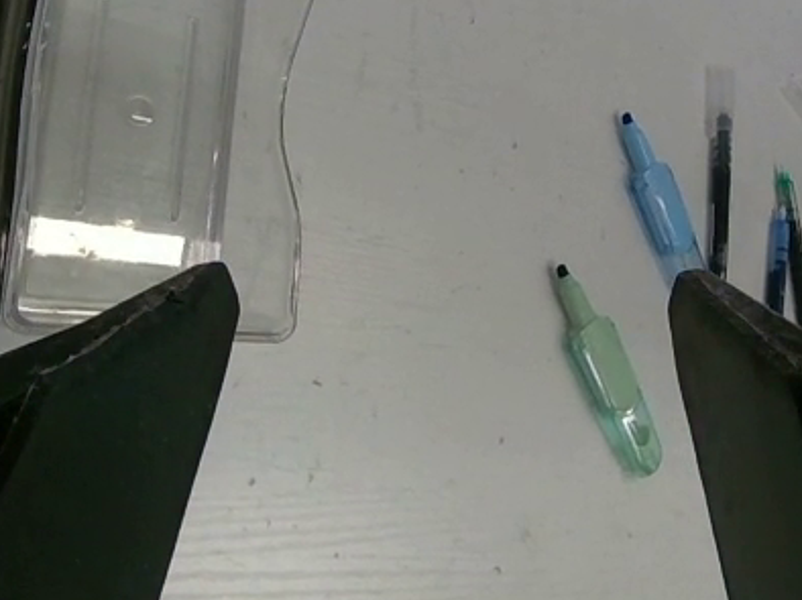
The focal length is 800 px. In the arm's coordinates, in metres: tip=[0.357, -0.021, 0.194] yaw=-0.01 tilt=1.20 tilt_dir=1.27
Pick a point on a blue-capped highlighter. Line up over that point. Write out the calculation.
Blue-capped highlighter: at (652, 186)
Where the gripper would land: (180, 326)
Offset right in the picture ≈ 0.230 m
Offset up in the picture ≈ 0.080 m
Picture right, in the arm's axes = (cos(yaw), sin(yaw)) = (cos(-0.01), sin(-0.01)) = (1.000, -0.010)
Picture up, in the arm's axes = (-sin(yaw), cos(yaw)) = (0.010, 1.000)
Move = offset right × picture right + offset up × picture up = 0.230 × (1.000, -0.010) + 0.080 × (0.010, 1.000) = (0.231, 0.078) m
New position = tip + move = (0.357, -0.021) + (0.231, 0.078) = (0.588, 0.057) m
Distance to move = √(0.231² + 0.078²) = 0.244 m
Lined up already (within 0.02 m)? 0.244 ≥ 0.02, so no
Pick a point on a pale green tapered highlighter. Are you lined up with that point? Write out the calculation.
Pale green tapered highlighter: at (595, 340)
Where the gripper would land: (180, 326)
Offset right in the picture ≈ 0.191 m
Offset up in the picture ≈ -0.001 m
Picture right, in the arm's axes = (cos(yaw), sin(yaw)) = (cos(-0.01), sin(-0.01)) = (1.000, -0.010)
Picture up, in the arm's axes = (-sin(yaw), cos(yaw)) = (0.010, 1.000)
Move = offset right × picture right + offset up × picture up = 0.191 × (1.000, -0.010) + (-0.001) × (0.010, 1.000) = (0.191, -0.003) m
New position = tip + move = (0.357, -0.021) + (0.191, -0.003) = (0.548, -0.024) m
Distance to move = √(0.191² + (-0.003)²) = 0.191 m
Lined up (within 0.02 m)? 0.191 ≥ 0.02, so no
